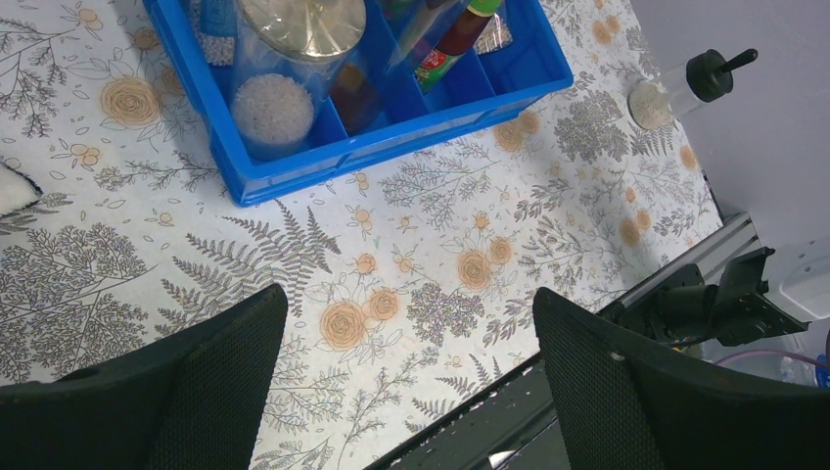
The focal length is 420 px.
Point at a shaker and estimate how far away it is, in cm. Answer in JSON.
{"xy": [664, 97], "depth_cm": 56.9}
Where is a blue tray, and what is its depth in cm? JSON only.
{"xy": [529, 68], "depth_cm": 45.3}
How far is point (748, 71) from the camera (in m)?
0.639
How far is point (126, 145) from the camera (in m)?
0.309
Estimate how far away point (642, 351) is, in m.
0.089
